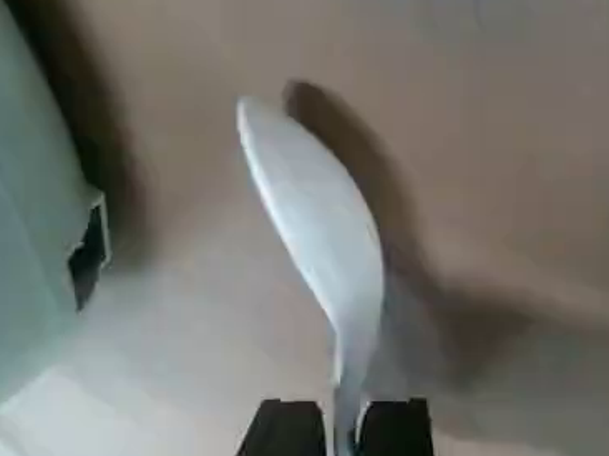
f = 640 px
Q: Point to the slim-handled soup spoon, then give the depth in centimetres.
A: (322, 221), 13.8 cm
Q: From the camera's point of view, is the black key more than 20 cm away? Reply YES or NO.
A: I can't answer that: there isn't a black key in the photo.
